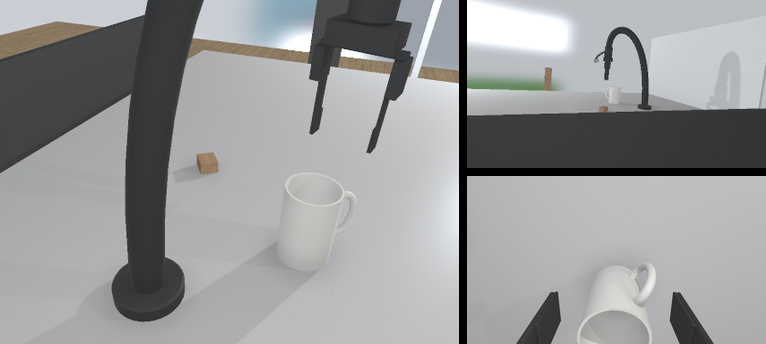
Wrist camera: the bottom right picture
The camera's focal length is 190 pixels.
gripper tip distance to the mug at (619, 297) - 7.0cm
